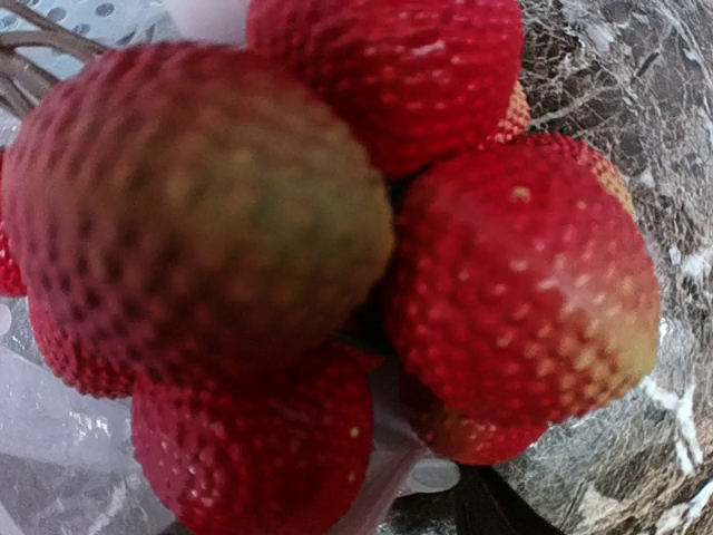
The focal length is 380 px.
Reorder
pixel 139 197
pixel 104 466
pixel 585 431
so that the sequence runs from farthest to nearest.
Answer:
pixel 104 466
pixel 585 431
pixel 139 197

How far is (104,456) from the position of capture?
12.4 cm

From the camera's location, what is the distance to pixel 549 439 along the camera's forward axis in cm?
8.9

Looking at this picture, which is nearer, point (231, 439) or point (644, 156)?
point (231, 439)

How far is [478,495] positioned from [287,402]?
4.8cm

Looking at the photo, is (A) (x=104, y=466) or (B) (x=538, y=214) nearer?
(B) (x=538, y=214)

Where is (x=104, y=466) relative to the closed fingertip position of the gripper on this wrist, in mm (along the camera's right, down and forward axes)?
(-105, 30, 32)

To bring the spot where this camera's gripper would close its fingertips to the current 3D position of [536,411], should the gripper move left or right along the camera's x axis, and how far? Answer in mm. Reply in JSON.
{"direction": "right", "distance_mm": 22}

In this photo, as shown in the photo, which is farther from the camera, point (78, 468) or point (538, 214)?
point (78, 468)

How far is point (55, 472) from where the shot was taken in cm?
13.3

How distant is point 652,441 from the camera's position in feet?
0.27

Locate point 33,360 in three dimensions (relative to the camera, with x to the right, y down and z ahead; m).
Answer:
(-0.152, 0.044, 0.138)

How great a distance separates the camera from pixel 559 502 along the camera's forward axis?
86 millimetres

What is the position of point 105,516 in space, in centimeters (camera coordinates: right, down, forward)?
(-11.0, 11.3, 12.4)

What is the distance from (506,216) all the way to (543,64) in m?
0.09

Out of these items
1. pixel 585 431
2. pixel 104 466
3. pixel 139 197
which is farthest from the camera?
pixel 104 466

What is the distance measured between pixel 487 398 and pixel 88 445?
0.17 meters

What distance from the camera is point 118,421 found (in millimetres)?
123

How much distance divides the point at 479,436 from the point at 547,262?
40 mm

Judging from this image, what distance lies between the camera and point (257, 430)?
0.158 ft

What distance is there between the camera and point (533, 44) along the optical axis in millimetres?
97

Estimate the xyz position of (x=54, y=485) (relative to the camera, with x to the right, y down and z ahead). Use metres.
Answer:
(-0.150, 0.111, 0.133)

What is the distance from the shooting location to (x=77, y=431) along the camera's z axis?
0.423 ft

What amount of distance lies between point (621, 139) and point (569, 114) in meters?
0.02

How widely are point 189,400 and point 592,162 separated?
0.08m

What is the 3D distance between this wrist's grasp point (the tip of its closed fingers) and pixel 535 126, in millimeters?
108

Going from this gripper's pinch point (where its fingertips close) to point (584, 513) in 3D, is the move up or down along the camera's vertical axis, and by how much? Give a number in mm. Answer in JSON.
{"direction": "down", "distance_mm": 20}
